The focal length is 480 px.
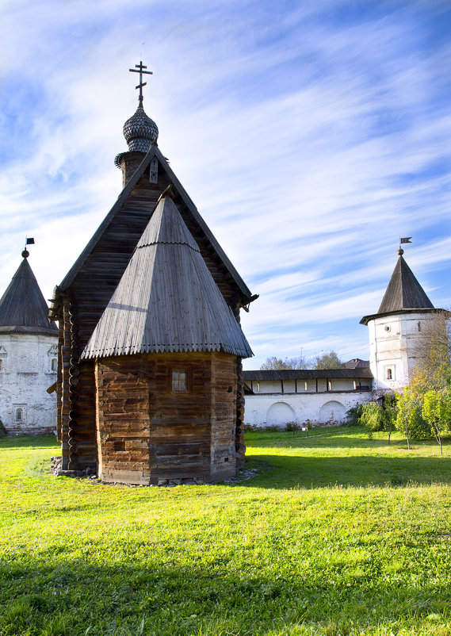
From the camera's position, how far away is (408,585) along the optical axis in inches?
195

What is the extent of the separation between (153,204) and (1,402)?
2307cm

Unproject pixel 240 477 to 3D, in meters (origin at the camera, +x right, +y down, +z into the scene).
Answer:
(0.38, 4.02, 12.24)

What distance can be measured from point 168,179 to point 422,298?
2537cm

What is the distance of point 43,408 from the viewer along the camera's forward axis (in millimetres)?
32469

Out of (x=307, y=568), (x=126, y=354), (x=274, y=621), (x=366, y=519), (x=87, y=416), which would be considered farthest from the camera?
(x=87, y=416)

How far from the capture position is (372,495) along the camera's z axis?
28.2 feet

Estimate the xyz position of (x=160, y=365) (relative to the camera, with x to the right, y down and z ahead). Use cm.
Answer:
(-150, 111, 1120)

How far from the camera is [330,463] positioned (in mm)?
15258

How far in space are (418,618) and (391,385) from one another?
31.4m

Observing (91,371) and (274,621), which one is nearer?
(274,621)

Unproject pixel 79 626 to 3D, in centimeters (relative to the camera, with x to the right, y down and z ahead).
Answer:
(-128, 270, 425)

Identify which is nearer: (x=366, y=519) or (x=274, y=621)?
(x=274, y=621)

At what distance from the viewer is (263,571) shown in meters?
5.29

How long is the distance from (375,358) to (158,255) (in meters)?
26.8

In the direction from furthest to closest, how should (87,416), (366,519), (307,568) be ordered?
1. (87,416)
2. (366,519)
3. (307,568)

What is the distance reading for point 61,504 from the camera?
30.2 ft

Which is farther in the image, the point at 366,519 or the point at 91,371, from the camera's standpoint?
the point at 91,371

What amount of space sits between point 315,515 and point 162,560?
2654 mm

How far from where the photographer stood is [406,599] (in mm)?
4625

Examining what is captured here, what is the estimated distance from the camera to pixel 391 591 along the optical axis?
4840mm

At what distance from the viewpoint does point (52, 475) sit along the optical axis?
1320cm

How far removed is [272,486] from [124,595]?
648 cm
